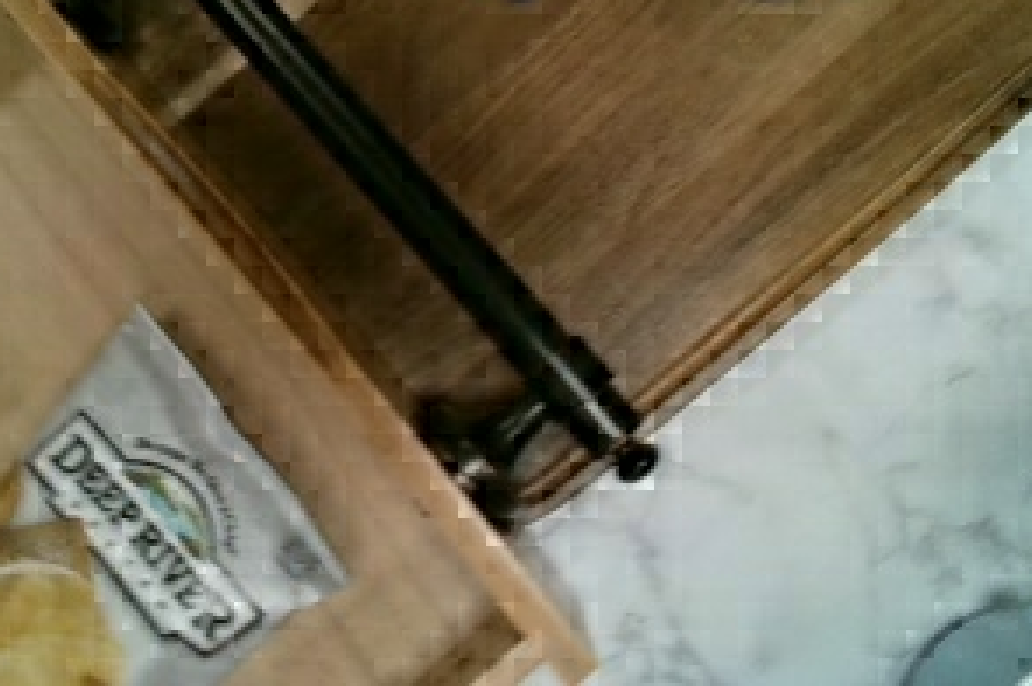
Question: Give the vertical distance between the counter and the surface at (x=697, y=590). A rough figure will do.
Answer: 0 cm

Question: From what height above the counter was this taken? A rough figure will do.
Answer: 45 cm

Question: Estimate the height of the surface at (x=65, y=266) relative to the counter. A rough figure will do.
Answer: 3 cm

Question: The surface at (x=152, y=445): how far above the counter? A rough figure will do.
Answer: 6 cm

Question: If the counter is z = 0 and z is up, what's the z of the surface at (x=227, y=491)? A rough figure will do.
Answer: 6 cm

